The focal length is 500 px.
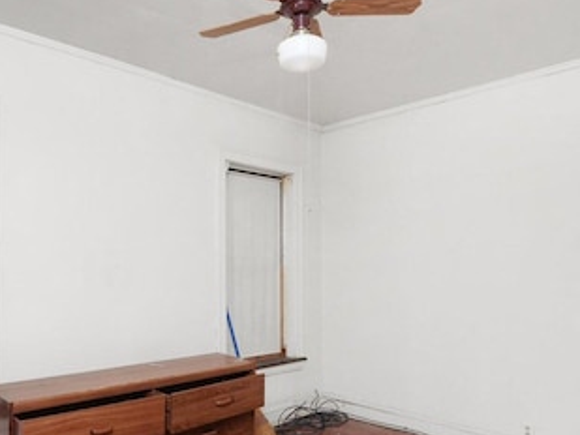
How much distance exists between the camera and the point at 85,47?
304cm

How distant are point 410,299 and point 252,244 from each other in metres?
1.36

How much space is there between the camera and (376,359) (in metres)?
4.29

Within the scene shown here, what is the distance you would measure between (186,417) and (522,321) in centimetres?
239

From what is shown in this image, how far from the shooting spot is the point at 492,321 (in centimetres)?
374

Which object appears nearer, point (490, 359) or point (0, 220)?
point (0, 220)

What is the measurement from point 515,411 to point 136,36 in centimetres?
347

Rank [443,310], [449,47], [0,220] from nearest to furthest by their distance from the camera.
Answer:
[0,220] < [449,47] < [443,310]

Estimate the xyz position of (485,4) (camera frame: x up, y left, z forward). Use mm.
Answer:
(1047, -955, 2777)

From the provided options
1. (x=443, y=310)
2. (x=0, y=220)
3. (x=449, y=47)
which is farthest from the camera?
(x=443, y=310)

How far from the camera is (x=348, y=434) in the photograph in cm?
391

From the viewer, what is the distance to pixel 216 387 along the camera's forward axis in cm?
280

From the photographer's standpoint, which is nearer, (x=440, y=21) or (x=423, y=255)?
(x=440, y=21)

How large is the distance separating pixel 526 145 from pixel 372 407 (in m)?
2.35

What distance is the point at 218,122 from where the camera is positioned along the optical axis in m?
3.91

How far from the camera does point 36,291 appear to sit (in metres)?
2.70

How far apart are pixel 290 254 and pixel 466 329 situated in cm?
153

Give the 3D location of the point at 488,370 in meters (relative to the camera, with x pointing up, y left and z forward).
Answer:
(-1.12, -1.41, 3.70)

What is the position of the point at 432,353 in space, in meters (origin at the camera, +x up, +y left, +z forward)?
(-1.08, -1.09, 3.99)

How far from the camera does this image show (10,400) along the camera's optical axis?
6.85ft

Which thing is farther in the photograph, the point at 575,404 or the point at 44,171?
the point at 575,404

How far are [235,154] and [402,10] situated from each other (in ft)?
7.06

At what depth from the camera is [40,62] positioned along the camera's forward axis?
9.41 feet
